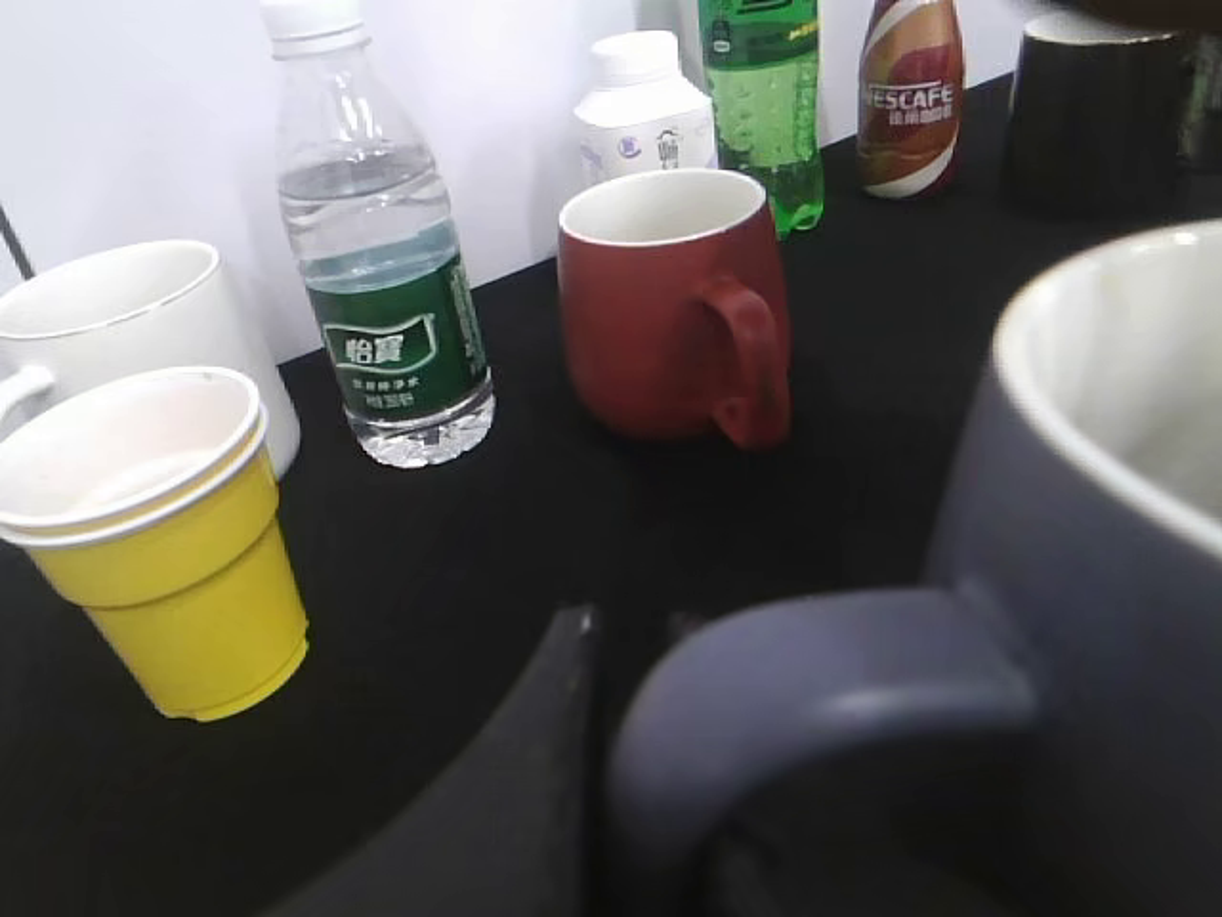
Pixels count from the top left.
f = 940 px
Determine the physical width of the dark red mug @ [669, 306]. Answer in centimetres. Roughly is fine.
roughly 8 cm

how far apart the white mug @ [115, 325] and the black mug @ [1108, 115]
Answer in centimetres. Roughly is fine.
roughly 44 cm

